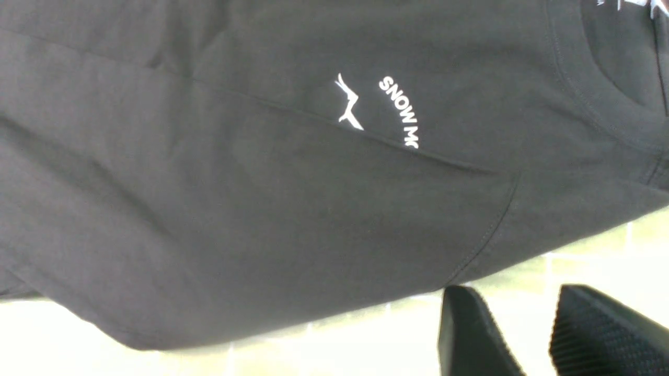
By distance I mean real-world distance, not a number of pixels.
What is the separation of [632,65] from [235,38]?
0.265 m

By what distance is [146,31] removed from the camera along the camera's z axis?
329 mm

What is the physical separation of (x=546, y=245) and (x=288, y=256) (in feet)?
0.543

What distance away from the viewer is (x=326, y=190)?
31.3cm

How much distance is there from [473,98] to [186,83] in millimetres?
194

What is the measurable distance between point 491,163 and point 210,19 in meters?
0.214

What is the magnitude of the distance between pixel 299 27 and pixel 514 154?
0.551 feet

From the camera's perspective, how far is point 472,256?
305 mm

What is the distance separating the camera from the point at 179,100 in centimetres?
32.3

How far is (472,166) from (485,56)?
7.5 centimetres

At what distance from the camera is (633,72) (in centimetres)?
31.2

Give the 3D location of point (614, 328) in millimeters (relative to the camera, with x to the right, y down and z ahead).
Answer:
(47, 23, 82)

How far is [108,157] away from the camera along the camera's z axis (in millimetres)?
321

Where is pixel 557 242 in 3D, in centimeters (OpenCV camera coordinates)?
(13.6, 2.9, 30.4)

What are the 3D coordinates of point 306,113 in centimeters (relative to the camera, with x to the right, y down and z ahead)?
(-2.6, -5.6, 31.9)

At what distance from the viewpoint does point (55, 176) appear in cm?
32.1

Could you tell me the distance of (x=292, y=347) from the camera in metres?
0.305

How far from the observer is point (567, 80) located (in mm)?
315
